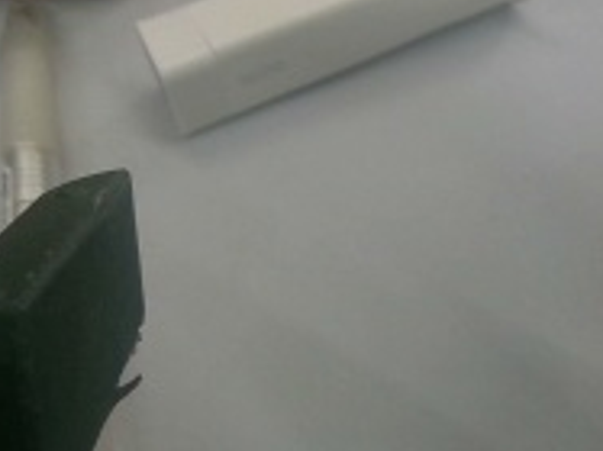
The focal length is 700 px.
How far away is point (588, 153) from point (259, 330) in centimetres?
7.7

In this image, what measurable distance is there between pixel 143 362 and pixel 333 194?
4.9 centimetres

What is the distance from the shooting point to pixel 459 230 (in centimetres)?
13.5

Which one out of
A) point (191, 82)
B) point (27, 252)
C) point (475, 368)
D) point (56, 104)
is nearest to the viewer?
point (27, 252)

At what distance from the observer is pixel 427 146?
0.483 ft

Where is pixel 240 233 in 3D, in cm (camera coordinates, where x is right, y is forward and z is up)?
(-1.2, 13.8, -0.2)

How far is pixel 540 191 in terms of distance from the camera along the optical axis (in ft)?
0.455

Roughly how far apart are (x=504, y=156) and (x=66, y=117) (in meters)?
0.097

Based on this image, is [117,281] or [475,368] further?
[475,368]

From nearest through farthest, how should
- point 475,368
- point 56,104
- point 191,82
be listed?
point 475,368 < point 191,82 < point 56,104

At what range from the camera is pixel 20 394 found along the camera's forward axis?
6.8cm

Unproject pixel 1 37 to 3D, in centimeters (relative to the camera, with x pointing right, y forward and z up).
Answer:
(-7.2, 17.1, 4.5)

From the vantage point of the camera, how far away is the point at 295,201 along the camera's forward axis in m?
0.142

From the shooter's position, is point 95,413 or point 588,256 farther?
point 588,256

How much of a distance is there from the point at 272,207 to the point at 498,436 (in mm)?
61

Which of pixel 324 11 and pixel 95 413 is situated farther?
pixel 324 11

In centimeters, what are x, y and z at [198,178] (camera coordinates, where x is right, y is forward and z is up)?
(-2.1, 14.7, 1.0)

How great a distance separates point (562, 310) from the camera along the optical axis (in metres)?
0.124

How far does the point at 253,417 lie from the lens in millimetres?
118

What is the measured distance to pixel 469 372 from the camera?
0.119m

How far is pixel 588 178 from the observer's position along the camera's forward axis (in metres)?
0.140

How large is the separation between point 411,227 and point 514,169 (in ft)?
0.086

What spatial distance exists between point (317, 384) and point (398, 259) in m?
0.029
